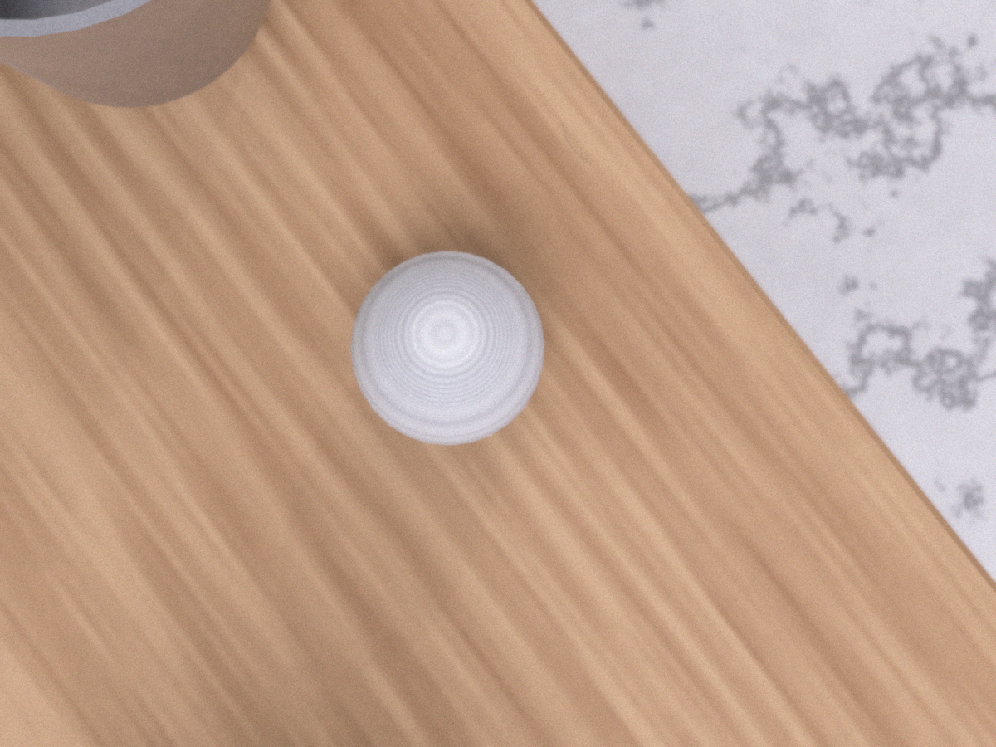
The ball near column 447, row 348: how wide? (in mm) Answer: 39 millimeters
